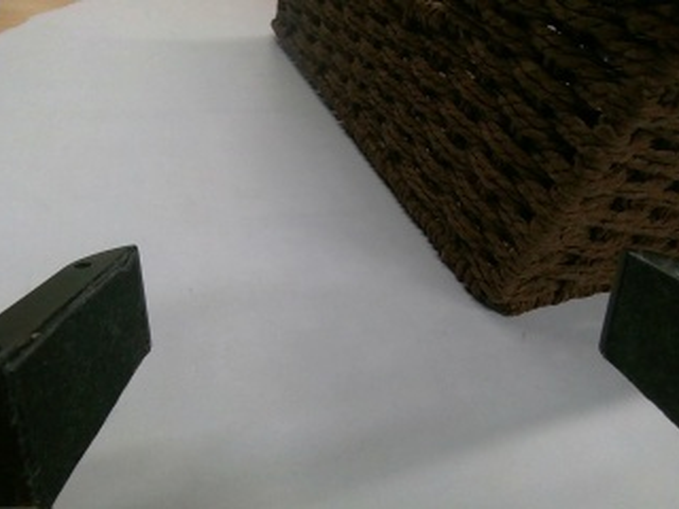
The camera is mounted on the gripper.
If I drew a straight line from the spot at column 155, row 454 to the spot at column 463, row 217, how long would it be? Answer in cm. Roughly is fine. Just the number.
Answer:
16
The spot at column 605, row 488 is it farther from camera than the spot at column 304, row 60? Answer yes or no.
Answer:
No
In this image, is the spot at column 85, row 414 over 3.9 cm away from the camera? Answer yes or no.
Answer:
Yes
